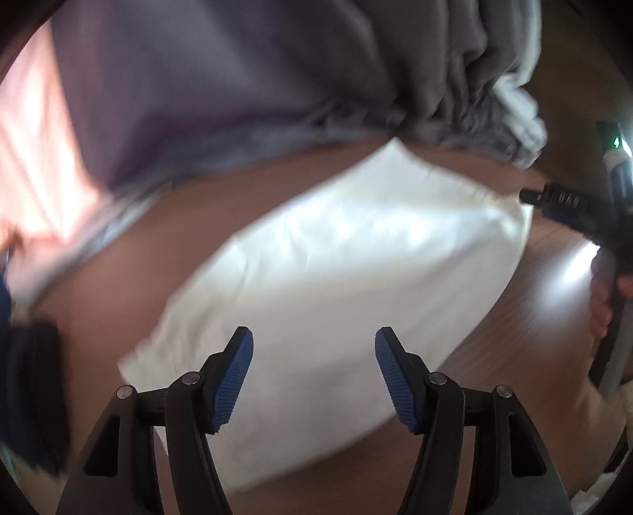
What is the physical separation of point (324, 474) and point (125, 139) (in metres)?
0.392

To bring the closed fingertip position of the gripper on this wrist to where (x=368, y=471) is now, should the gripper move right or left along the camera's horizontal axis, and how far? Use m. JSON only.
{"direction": "right", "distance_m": 0.036}

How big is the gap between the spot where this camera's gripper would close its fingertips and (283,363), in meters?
0.044

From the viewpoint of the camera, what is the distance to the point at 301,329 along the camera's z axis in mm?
171

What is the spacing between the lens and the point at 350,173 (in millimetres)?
271

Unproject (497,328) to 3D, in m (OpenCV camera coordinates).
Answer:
(0.161, 0.053, 0.166)

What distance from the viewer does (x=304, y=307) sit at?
7.14 inches

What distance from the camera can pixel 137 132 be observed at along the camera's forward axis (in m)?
0.205

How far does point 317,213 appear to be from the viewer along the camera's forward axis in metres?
0.237

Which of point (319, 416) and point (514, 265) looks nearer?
point (319, 416)

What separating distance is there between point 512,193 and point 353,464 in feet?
1.302

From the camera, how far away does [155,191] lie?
0.979 feet

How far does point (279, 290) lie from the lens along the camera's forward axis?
190mm

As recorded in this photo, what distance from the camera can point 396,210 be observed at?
0.238 metres

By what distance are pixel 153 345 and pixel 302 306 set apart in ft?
0.430

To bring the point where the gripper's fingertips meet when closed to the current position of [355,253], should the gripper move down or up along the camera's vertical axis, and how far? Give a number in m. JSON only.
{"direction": "up", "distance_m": 0.048}

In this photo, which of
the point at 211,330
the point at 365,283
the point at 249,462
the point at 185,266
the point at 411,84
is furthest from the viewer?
the point at 411,84

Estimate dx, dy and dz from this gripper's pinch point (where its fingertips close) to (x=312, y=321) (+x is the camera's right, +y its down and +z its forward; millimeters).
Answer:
(-1, 3, 44)

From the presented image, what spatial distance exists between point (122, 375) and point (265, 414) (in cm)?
14.4

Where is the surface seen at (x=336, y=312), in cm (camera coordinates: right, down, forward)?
(1.6, 3.2, 17.9)

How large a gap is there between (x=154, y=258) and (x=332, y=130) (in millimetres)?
289

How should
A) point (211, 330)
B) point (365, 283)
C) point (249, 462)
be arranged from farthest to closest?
point (365, 283) → point (211, 330) → point (249, 462)

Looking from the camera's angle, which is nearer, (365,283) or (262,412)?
(262,412)

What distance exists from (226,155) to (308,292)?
24.4 centimetres

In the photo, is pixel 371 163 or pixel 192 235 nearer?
pixel 192 235

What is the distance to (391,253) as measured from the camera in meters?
0.208

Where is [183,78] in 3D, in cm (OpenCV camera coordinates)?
(-14.1, -20.5, 17.3)
